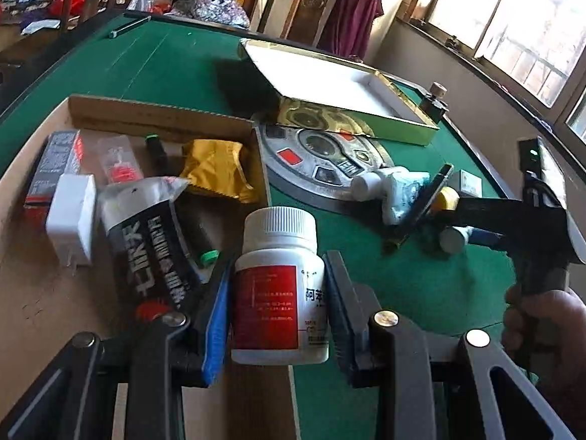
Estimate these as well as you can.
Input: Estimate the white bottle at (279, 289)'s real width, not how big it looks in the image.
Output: 1.3 in
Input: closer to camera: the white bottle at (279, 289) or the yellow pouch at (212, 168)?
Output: the white bottle
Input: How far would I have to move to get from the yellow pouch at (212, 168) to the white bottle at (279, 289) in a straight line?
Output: 6.6 in
